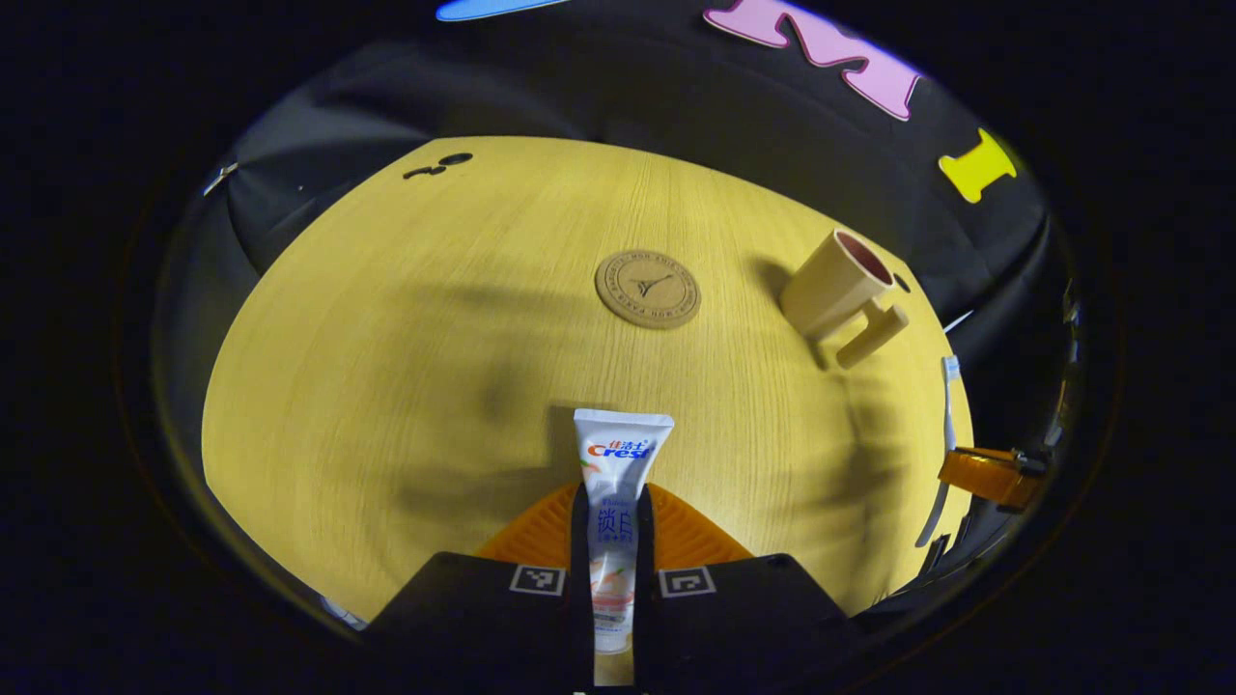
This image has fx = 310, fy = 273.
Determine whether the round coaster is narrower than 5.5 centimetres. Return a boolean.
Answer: false
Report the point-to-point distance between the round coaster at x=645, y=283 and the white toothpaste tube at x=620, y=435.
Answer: 16.1 centimetres
